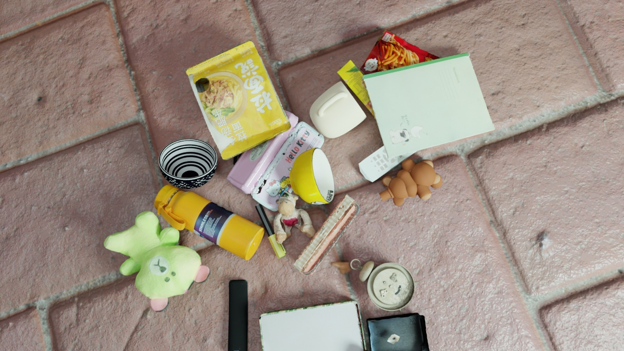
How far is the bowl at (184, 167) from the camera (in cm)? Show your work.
Edge pixels: (158, 163), (217, 163)
Real size ~ 12.8 cm
Apparent size = 217 - 158 = 59 px
Focal length ~ 450 px
Depth = focal length * real size / apparent size = 450 * 12.8 / 59 = 97.6 cm
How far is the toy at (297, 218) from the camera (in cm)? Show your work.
Edge pixels: (283, 195), (282, 242)
Real size ~ 9.9 cm
Apparent size = sqrt((283 - 282)**2 + (242 - 195)**2) = 47 px
Depth = focal length * real size / apparent size = 450 * 9.9 / 47 = 94.8 cm
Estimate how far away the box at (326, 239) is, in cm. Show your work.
Edge pixels: (354, 200), (300, 272)
Real size ~ 18.6 cm
Apparent size = sqrt((354 - 300)**2 + (272 - 200)**2) = 90 px
Depth = focal length * real size / apparent size = 450 * 18.6 / 90 = 93.0 cm
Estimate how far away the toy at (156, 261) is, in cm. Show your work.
Edge pixels: (135, 218), (187, 291)
Real size ~ 18.6 cm
Apparent size = sqrt((187 - 135)**2 + (291 - 218)**2) = 90 px
Depth = focal length * real size / apparent size = 450 * 18.6 / 90 = 93.0 cm
